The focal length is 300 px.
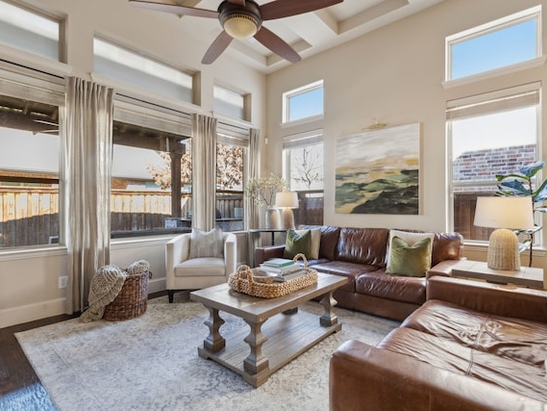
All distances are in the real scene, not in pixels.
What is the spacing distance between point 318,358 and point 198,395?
90 centimetres

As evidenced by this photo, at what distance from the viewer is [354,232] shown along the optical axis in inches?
157

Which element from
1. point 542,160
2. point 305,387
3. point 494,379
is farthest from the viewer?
point 542,160

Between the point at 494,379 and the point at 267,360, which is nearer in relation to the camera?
the point at 494,379

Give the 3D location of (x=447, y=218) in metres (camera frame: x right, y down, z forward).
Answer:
(2.13, 0.15, 3.62)

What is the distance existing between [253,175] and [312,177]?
103cm

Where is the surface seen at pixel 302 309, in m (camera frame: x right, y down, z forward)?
(0.32, 1.14, 3.26)

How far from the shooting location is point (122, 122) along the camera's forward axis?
3.74 m

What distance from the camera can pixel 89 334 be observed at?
264 centimetres

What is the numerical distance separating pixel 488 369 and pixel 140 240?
367 cm

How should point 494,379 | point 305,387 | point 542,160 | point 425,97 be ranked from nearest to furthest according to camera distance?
point 494,379, point 305,387, point 542,160, point 425,97

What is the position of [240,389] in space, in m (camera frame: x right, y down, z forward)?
(-0.21, 1.16, 1.87)

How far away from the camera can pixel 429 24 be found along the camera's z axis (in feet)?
12.2

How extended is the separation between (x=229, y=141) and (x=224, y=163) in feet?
1.26

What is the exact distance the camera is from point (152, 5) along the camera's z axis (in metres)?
2.27

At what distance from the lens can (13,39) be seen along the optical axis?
2973mm

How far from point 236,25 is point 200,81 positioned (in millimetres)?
2445

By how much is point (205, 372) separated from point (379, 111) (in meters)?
3.79

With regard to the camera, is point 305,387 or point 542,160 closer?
point 305,387

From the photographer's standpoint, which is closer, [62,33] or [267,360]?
[267,360]

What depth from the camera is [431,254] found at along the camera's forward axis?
3198 mm

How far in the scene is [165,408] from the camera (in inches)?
66.9

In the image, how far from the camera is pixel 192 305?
11.1ft
